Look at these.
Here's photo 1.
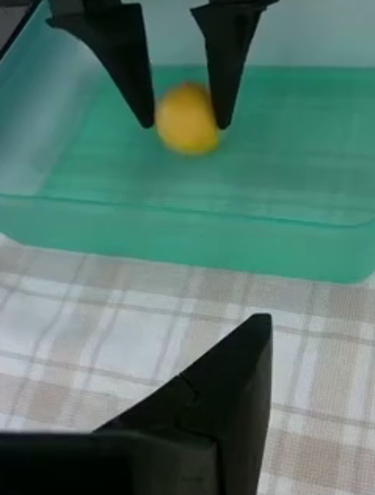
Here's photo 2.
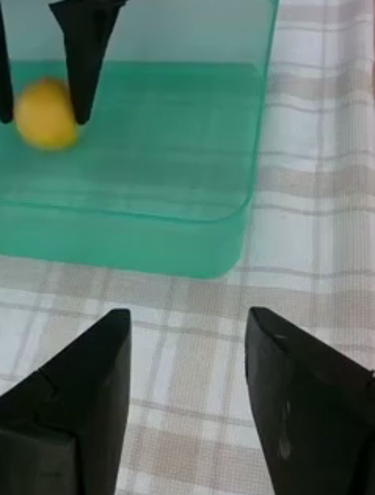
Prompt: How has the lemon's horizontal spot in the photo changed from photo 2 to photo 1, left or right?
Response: right

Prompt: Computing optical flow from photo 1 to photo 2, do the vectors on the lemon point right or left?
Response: left

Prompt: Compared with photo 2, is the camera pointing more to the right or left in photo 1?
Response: left

